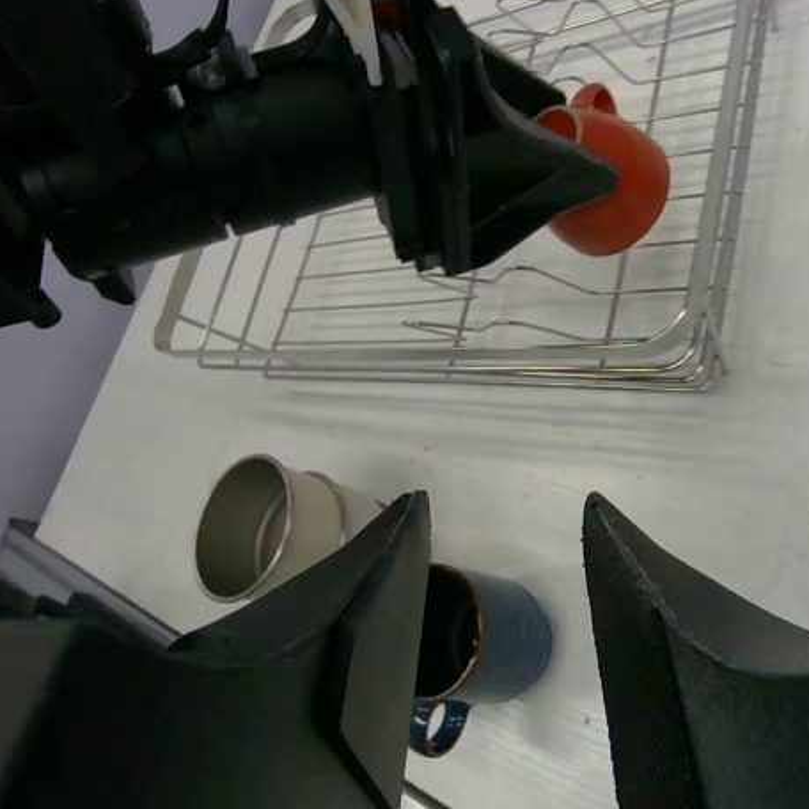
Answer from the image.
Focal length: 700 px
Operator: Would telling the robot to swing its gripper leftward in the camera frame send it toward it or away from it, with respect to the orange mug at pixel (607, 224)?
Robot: Away from it
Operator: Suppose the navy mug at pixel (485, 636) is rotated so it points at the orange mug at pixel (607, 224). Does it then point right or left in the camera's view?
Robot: Right
